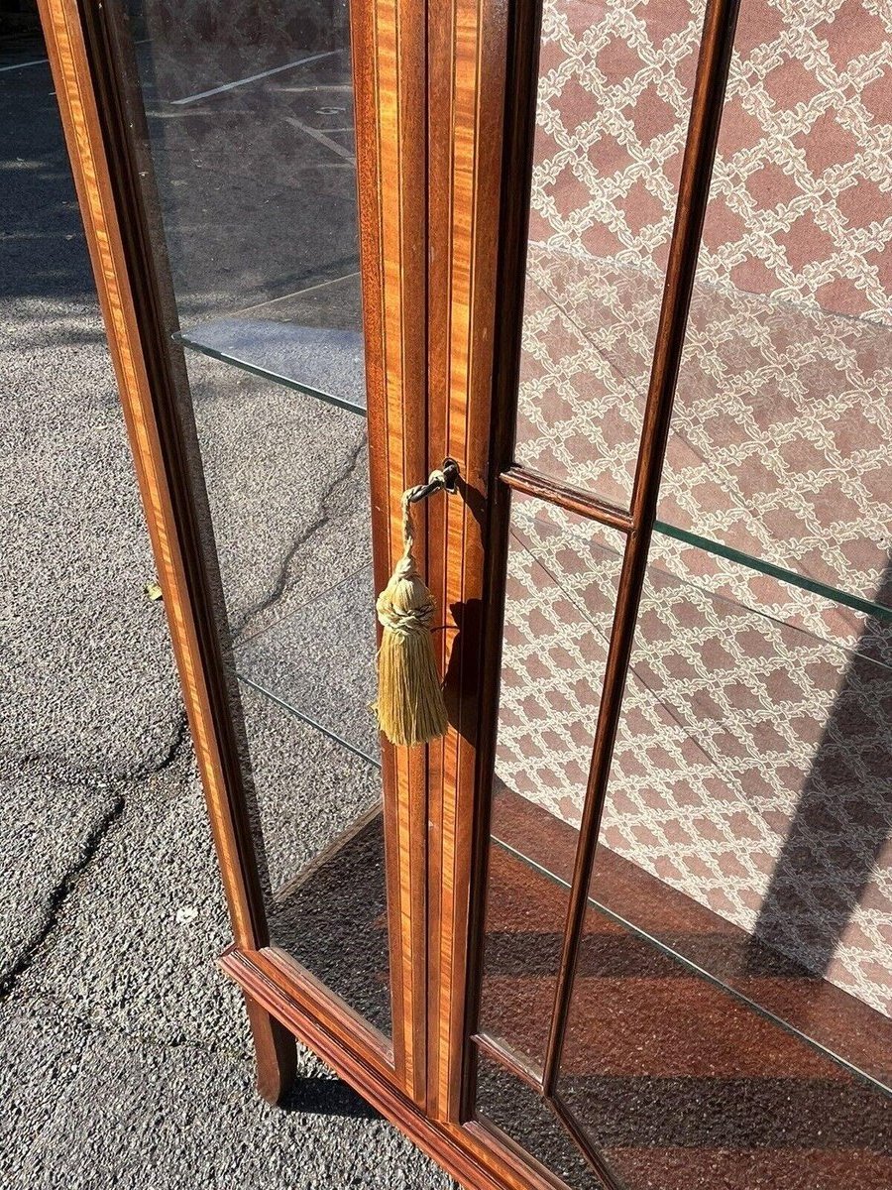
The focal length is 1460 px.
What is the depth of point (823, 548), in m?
0.910
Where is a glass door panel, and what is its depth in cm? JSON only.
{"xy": [541, 758], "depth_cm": 97.6}
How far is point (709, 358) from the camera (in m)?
0.864
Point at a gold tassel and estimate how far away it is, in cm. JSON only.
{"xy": [408, 650], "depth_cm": 77.8}
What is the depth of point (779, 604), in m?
0.947
